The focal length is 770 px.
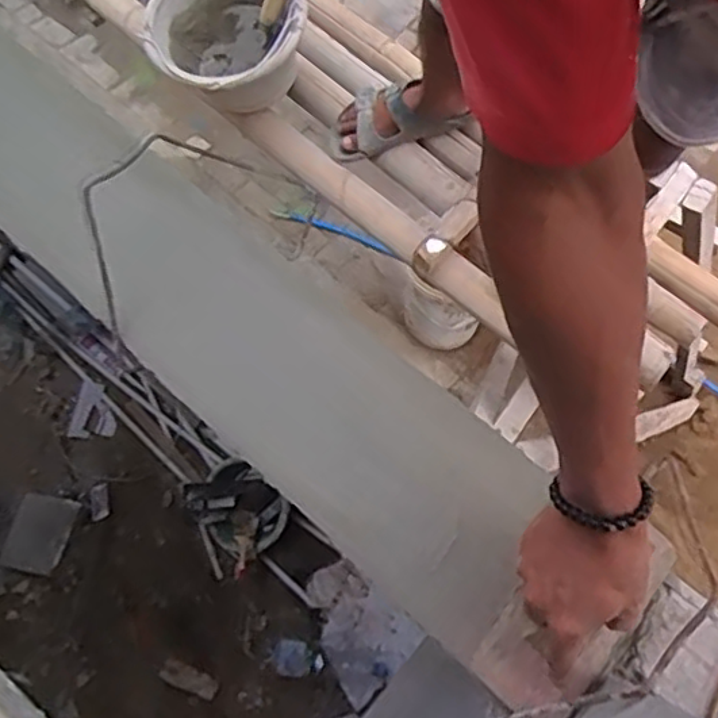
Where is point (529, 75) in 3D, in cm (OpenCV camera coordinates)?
(6.6, -11.1, 28.4)

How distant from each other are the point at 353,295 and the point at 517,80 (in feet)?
7.796

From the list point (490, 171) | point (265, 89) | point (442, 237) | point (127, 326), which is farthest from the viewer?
point (265, 89)

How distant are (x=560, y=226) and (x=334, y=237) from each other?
93.26 inches

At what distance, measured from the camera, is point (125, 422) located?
2.334 meters

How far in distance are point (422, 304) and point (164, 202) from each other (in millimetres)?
1691

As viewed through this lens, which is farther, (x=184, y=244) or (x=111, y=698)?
(x=111, y=698)

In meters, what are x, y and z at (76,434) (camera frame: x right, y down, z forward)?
(-0.769, 0.189, 2.308)

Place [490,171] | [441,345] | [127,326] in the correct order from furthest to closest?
[441,345] > [127,326] > [490,171]

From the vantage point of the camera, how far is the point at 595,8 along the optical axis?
26.8 centimetres

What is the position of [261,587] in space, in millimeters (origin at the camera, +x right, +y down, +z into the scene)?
(-235, 563, 2127)

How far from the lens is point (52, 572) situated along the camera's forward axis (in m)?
2.226

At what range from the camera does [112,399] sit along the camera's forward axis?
233.7 centimetres

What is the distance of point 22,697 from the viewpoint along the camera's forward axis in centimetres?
98.0

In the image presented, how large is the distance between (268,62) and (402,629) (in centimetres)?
154.7

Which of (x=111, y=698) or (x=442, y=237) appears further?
(x=111, y=698)

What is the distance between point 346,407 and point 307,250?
1.803 meters

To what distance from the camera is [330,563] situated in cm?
218.0

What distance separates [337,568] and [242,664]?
319mm

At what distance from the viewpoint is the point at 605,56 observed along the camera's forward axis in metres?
0.286

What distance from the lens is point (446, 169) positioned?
1.202 m

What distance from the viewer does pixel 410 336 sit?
2.481 m

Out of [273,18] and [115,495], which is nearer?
[273,18]
